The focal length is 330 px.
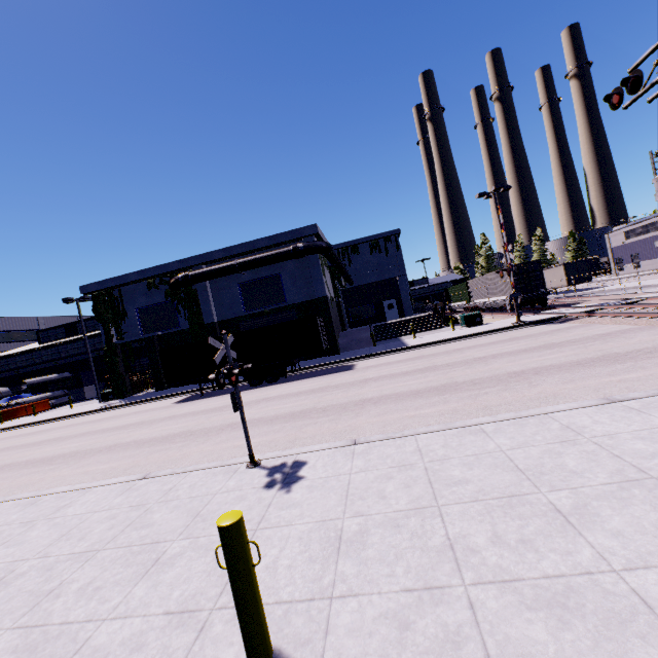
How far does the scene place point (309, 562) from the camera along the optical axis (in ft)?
12.2

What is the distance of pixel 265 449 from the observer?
8.59 m

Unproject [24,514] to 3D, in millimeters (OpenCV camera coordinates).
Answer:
(-6511, 3964, 7027)

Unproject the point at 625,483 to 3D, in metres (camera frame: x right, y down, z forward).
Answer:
(3.49, 1.82, 3.88)

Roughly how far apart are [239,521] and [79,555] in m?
4.16

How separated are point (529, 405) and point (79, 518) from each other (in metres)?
9.67

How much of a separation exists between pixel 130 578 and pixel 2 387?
184ft

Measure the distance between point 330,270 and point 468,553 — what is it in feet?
113

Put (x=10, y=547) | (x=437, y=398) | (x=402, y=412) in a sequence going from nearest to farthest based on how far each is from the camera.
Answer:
1. (x=10, y=547)
2. (x=402, y=412)
3. (x=437, y=398)

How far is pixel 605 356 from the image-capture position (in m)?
10.4

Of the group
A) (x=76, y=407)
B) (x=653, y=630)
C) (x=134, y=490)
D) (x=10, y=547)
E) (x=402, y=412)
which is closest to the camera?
(x=653, y=630)

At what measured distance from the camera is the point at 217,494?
5980 millimetres

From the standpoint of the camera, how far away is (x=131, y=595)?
3.80m

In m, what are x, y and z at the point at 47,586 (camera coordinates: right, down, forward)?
(-3.70, 3.39, 4.32)

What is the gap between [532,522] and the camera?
141 inches

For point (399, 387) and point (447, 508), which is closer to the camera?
point (447, 508)

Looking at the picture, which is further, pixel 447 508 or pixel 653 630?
pixel 447 508

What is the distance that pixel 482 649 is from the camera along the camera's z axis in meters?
2.42

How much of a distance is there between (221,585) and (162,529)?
2050 millimetres

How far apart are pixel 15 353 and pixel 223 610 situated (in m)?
55.2

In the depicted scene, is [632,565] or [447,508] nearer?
[632,565]

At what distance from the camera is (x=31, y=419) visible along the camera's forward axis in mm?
28453

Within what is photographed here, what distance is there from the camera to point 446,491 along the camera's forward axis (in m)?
4.49
